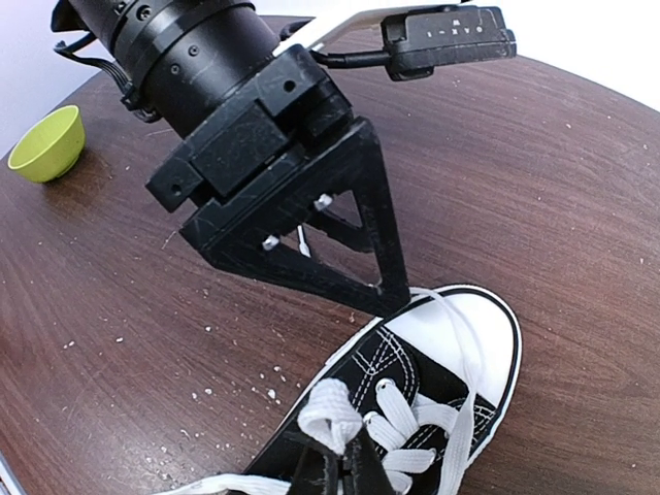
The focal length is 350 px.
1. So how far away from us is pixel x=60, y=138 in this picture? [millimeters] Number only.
291
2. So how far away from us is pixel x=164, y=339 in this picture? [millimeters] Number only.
211
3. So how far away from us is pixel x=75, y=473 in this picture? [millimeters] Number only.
155
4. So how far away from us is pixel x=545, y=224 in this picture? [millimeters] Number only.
239
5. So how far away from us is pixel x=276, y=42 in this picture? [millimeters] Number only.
115
